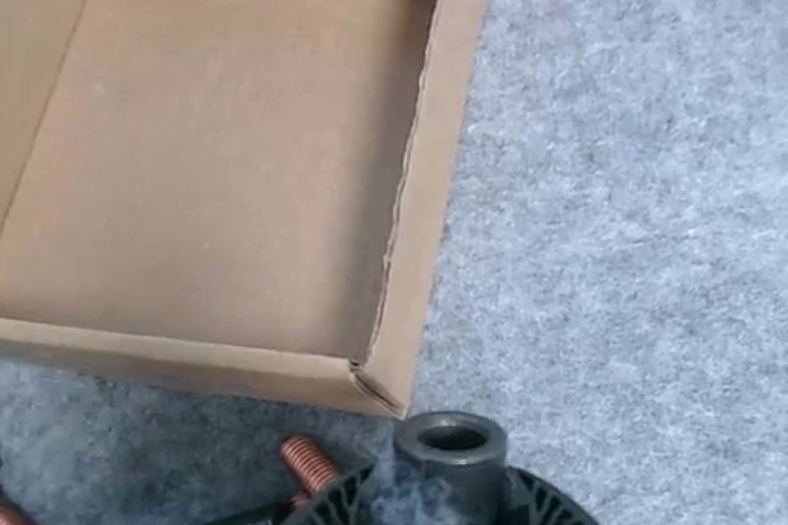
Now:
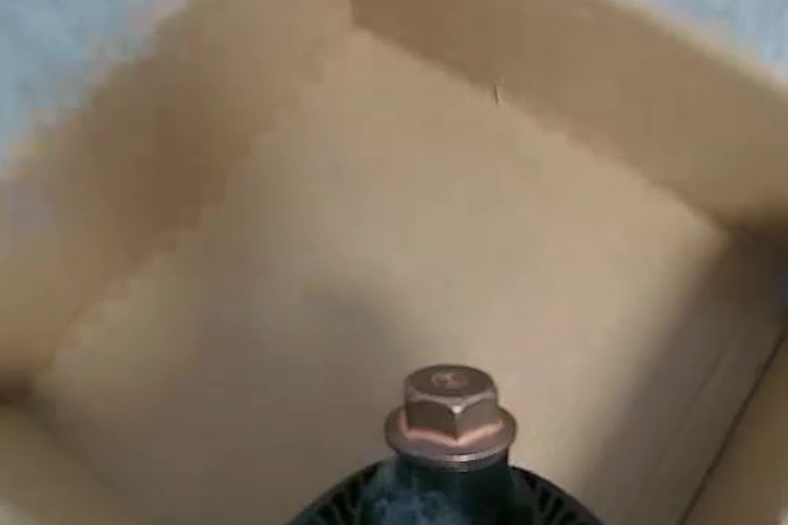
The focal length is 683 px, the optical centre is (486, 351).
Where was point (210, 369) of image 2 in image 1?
[87, 257]
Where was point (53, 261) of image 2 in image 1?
out of view
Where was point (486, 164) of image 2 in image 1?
[226, 39]
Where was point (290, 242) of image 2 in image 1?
[108, 152]
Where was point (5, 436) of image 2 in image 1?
out of view
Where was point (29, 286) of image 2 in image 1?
out of view
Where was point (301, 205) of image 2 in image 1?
[107, 126]
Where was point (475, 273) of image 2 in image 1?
[246, 113]
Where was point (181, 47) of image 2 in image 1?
out of view
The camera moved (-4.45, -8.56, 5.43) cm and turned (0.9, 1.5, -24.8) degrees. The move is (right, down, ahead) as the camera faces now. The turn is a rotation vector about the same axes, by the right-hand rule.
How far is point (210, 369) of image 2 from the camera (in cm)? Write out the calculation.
Match in image 1: (87, 257)
Lens distortion: small
With the camera's turn undone = (87, 257) rotated by (-0.9, -1.5, 24.8) degrees = (140, 102)
Disparity in y = 102 − 369 = -267 px
Pixels from centre = 102 − 351 = -249 px
Depth = (focal length × move down − pixels from centre × move ahead) / disparity = (683 × (-8.56) − (-249) × 5.43) / (-267) = (-5846.48 − (-1352.07)) / (-267) = -4494.41 / (-267) = 16.8 cm
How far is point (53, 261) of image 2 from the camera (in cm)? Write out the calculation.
Match in image 1: out of view, so can't triangulate
Depth by eye ≈ 14.8 cm
